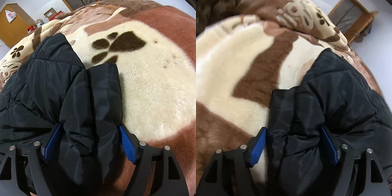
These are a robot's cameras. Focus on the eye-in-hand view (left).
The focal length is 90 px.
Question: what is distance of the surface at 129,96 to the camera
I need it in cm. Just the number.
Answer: 11.7

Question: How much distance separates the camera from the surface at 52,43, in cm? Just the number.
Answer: 11.5

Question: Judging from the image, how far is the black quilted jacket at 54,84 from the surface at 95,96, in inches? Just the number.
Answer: 2.1

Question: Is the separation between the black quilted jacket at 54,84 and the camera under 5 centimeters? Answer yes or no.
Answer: no

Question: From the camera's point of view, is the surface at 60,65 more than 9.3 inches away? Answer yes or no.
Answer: no

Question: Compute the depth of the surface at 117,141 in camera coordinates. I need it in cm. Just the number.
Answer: 9.0

